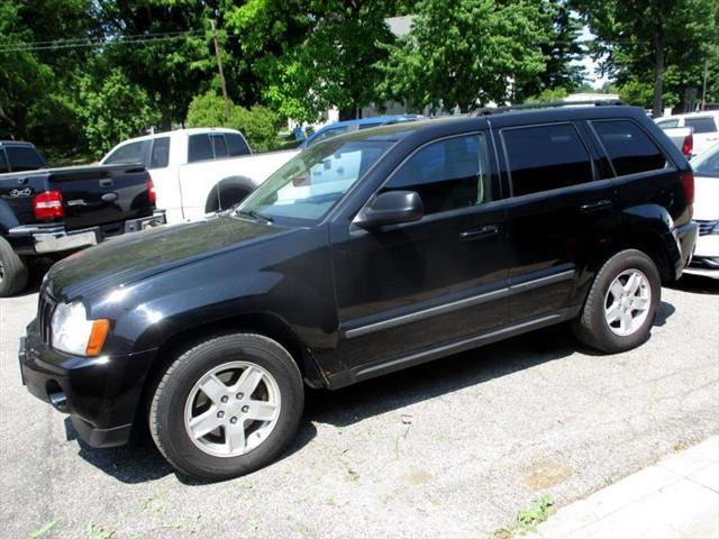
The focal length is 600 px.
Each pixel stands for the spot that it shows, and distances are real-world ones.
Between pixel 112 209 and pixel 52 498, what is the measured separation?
528cm

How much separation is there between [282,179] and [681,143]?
31.0 feet

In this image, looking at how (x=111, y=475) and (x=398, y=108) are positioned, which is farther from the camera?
(x=398, y=108)

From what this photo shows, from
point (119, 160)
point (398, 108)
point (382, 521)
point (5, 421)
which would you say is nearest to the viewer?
point (382, 521)

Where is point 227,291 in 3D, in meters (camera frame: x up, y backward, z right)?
(-0.11, -3.05, -0.67)

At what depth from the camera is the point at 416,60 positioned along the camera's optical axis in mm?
23547

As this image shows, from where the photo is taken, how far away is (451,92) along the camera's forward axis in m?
23.8

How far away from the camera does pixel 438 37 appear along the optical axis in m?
23.0

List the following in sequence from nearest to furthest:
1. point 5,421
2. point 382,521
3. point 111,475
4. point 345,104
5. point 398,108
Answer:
1. point 382,521
2. point 111,475
3. point 5,421
4. point 345,104
5. point 398,108

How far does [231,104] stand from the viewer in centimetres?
3048

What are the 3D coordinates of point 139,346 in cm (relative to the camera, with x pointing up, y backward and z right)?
(-37, -288, -105)

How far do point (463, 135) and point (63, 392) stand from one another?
9.06ft

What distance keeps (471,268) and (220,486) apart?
1939 millimetres

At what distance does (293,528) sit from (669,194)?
12.2 feet

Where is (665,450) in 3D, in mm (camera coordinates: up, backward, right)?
(-979, -3244, 1652)

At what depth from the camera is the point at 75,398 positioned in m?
2.91

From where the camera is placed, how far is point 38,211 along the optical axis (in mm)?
7145

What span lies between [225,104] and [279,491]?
90.6ft

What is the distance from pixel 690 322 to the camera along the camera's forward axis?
5203 mm

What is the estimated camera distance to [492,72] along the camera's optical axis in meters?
22.8

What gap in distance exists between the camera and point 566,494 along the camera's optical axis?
2.88 meters

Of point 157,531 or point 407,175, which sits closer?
point 157,531

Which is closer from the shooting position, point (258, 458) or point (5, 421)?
point (258, 458)
